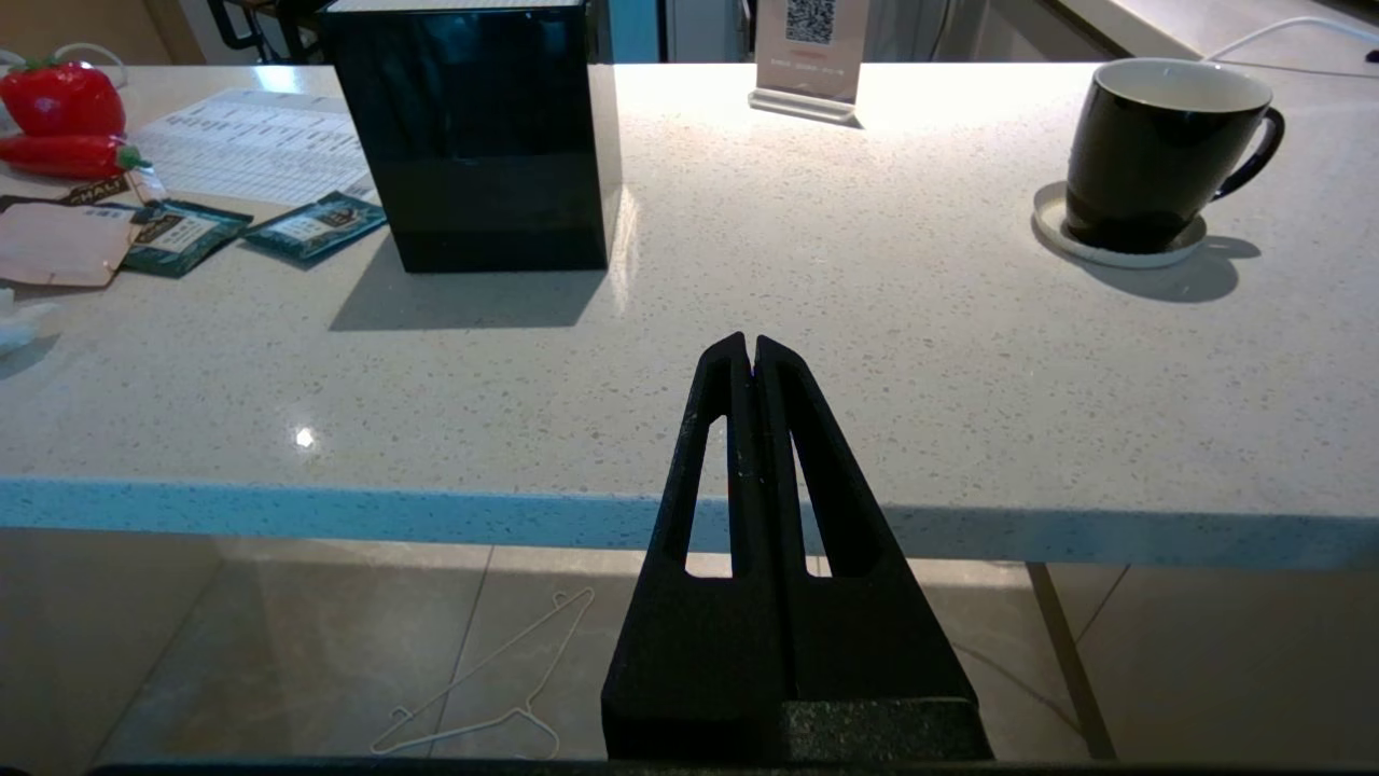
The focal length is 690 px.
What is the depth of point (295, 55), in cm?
129.2
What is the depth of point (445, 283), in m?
0.454
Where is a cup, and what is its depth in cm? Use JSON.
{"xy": [1158, 152], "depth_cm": 40.1}
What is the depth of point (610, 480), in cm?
33.2
